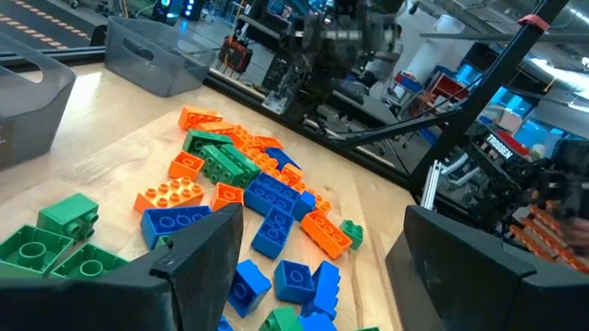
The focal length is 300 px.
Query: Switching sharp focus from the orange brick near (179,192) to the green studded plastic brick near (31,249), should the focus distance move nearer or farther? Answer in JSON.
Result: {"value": "nearer"}
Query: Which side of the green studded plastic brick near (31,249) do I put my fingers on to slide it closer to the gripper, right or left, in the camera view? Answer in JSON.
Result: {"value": "left"}
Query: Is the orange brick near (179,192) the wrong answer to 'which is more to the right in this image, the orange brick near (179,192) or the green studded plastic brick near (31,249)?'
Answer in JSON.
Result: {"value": "no"}
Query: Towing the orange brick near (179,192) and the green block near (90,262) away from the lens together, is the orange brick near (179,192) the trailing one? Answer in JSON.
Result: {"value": "no"}
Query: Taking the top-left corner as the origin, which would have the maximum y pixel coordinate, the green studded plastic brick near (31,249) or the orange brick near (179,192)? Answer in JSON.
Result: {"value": "the green studded plastic brick"}
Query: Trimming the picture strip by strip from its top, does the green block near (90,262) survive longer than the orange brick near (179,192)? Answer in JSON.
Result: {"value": "yes"}
